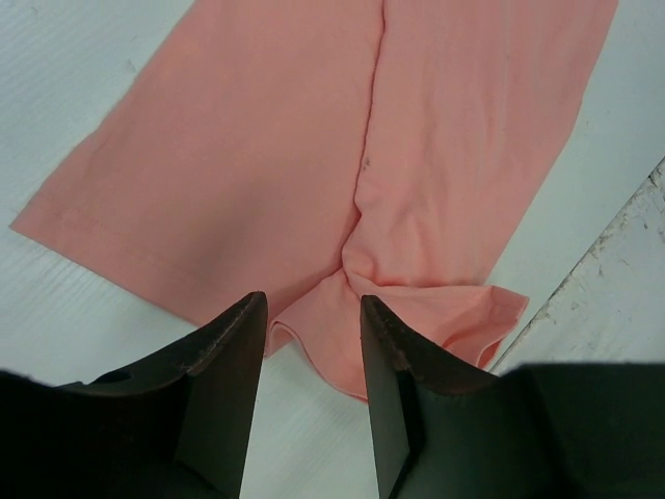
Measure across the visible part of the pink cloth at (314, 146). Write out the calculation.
Actual span ≈ 29.7 cm
Edge pixels: (130, 90), (525, 210)
Span in the image = sqrt((525 - 130)^2 + (210 - 90)^2) = 413 px
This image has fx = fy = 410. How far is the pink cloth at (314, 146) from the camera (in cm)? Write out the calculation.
Distance from the camera = focal length * actual span / span in the image = 410 * 29.7 / 413 = 29.5 cm
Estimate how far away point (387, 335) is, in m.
0.101
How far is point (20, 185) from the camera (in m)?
0.220
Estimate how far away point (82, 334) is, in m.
0.240
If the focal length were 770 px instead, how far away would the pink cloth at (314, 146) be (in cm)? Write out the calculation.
Distance from the camera = focal length * actual span / span in the image = 770 * 29.7 / 413 = 55.4 cm
